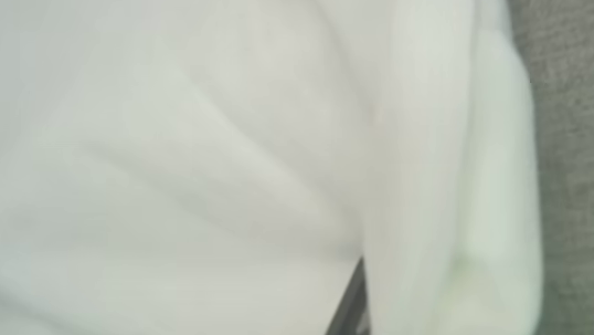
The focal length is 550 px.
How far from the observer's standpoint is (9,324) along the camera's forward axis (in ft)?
0.56

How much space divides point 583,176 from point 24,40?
15.3cm

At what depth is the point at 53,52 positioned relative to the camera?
161 mm

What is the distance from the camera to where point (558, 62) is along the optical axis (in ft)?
0.30

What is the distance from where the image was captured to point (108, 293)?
0.480ft

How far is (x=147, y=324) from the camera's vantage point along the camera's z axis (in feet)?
0.45

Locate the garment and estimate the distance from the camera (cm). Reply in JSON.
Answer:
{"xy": [69, 205], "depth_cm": 15.2}

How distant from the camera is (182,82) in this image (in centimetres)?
13.4

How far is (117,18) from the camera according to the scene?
0.493 ft

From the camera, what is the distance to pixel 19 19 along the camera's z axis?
0.559ft

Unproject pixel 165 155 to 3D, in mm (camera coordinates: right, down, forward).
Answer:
(-29, -2, 132)

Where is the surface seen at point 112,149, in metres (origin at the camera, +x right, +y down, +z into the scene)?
(-0.044, -0.004, 0.142)
